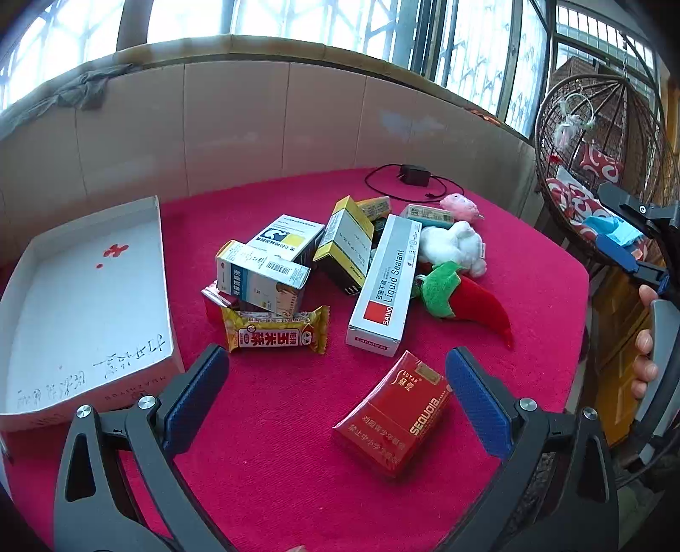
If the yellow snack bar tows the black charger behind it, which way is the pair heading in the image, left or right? left
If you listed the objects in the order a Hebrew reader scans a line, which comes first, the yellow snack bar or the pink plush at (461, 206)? the pink plush
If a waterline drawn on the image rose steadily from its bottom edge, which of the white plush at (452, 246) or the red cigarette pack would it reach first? the red cigarette pack
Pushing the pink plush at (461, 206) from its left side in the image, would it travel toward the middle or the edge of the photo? the edge
